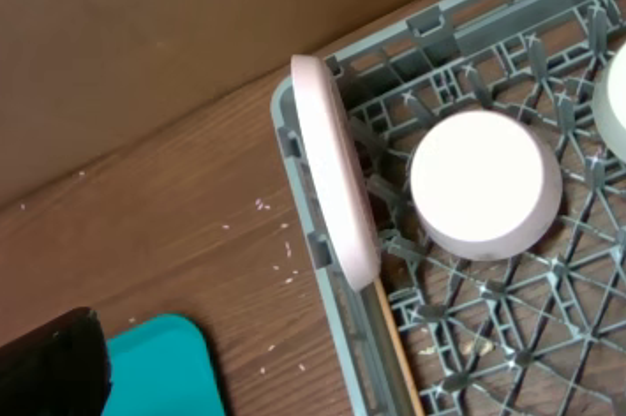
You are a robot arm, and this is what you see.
<question>Say whether the grey dish rack near column 559, row 328 is less than 10 in from the pincer tips.</question>
<answer>no</answer>
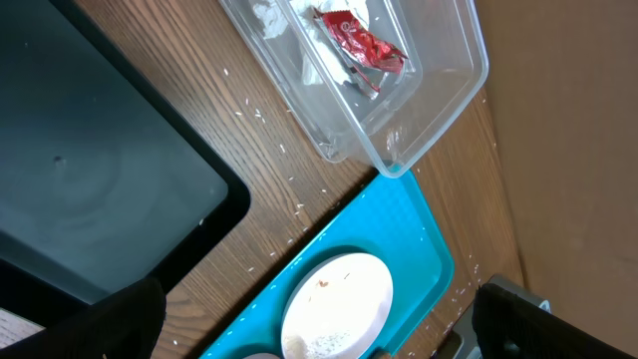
<question>Say whether the black tray near column 100, row 199 is less than 4.6 in from the pincer tips.</question>
<answer>no</answer>
